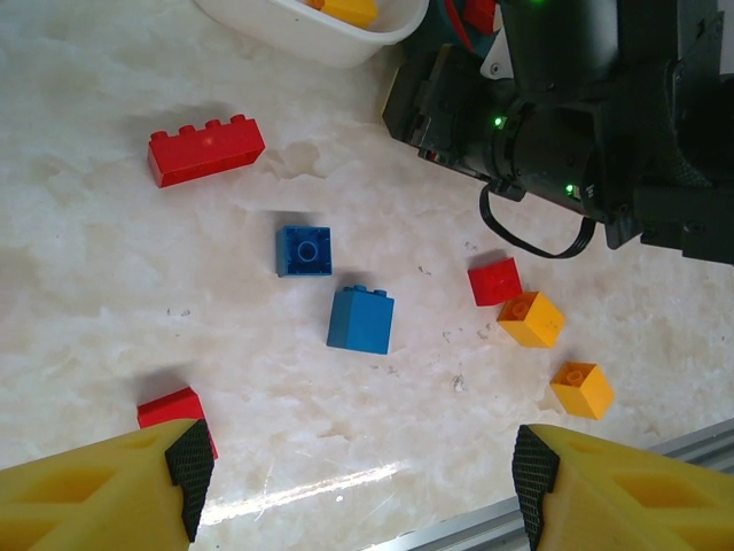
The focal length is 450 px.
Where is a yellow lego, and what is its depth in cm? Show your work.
Location: (531, 318)
Endpoints: (512, 300), (555, 341)
Size in pixels = sqrt((555 - 512)^2 + (341 - 300)^2) = 59 px
True size ≈ 4.8 cm
Distance from the camera = focal length * true size / size in pixels = 450 * 4.8 / 59 = 36.6 cm
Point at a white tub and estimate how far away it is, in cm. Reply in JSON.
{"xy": [294, 28], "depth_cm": 27.6}
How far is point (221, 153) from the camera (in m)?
0.26
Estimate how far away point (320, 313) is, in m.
0.32
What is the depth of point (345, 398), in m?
0.32
